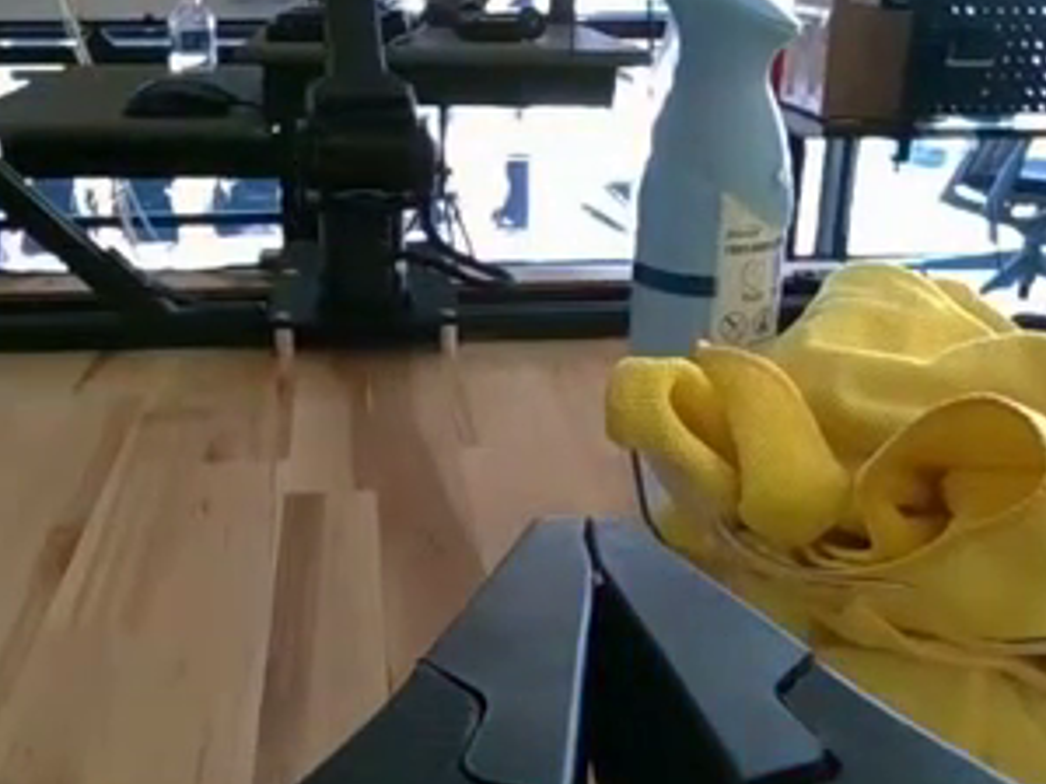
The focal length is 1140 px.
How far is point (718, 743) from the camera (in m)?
0.065
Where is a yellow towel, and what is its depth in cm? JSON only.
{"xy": [991, 495], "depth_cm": 29.2}
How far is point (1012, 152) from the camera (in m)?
3.724
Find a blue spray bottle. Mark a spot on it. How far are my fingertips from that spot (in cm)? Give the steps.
Where the fingertips would meet: pixel (597, 570), depth ≈ 10.9 cm
Blue spray bottle: pixel (718, 173), depth ≈ 42.3 cm
Forward = object depth - fingertip depth = 42.3 - 10.9 = 31.4 cm
Right of the fingertips ≈ 7.6 cm
Down from the fingertips ≈ -9.4 cm
Distance = sqrt(forward^2 + right^2 + down^2) = sqrt(31.4^2 + 7.6^2 + (-9.4)^2) = 33.6 cm
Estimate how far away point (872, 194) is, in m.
3.847
